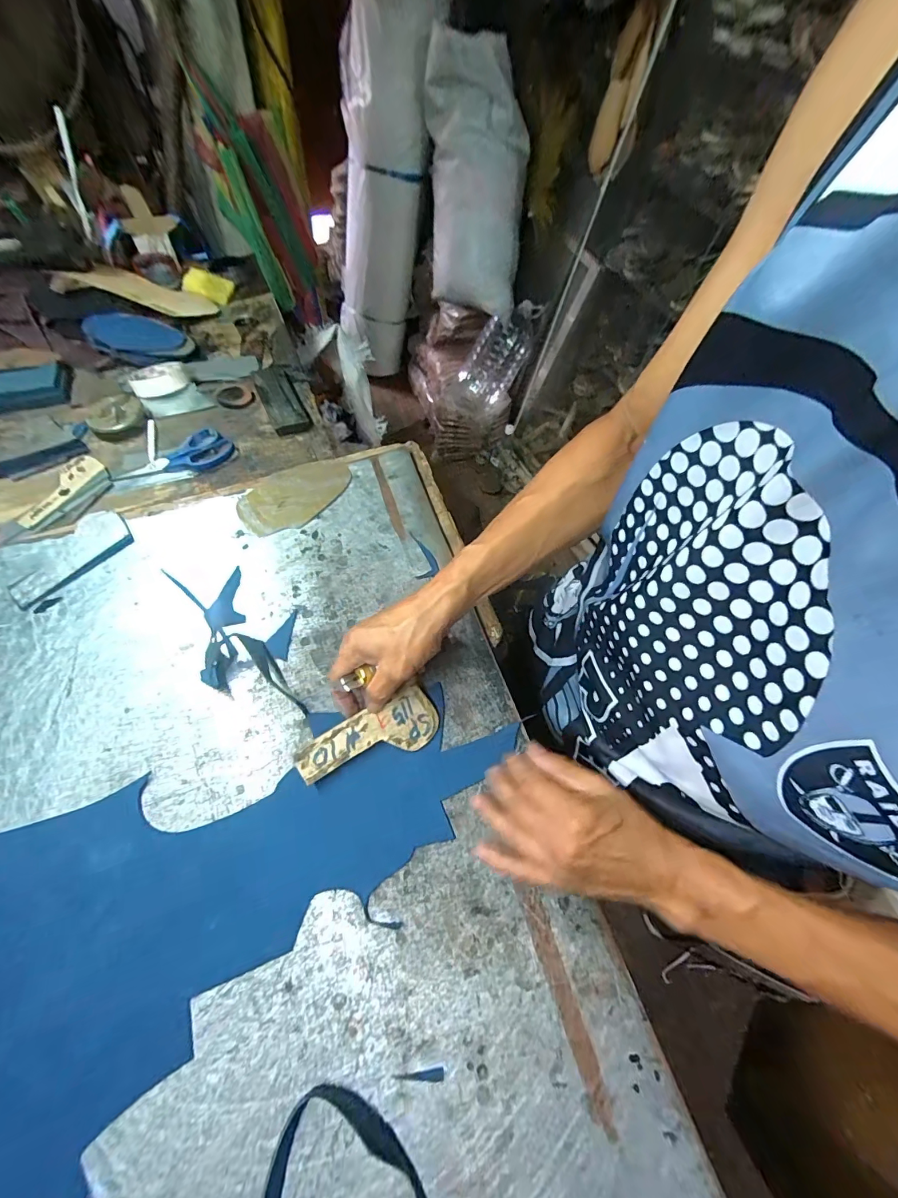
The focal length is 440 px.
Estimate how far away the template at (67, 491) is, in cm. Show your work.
Endpoints: (18, 524), (104, 465)
Real size ≈ 13.9 cm
Size in pixels = √((104 - 18)² + (524 - 465)²) = 104 px
Depth = focal length · real size / size in pixels = 440 · 13.9 / 104 = 58.8 cm
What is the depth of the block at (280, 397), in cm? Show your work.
Endpoints: (265, 368), (297, 434)
Real size ≈ 11.5 cm
Size in pixels = √((297 - 265)² + (434 - 368)²) = 73 px
Depth = focal length · real size / size in pixels = 440 · 11.5 / 73 = 69.3 cm
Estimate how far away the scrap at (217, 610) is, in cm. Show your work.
Endpoints: (161, 572), (241, 572)
Real size ≈ 9.0 cm
Size in pixels = 241 - 161 = 80 px
Depth = focal length · real size / size in pixels = 440 · 9.0 / 80 = 49.5 cm
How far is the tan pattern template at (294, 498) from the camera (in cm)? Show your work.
Endpoints: (238, 515), (350, 479)
Real size ≈ 15.1 cm
Size in pixels = √((350 - 238)² + (515 - 479)²) = 118 px
Depth = focal length · real size / size in pixels = 440 · 15.1 / 118 = 56.3 cm
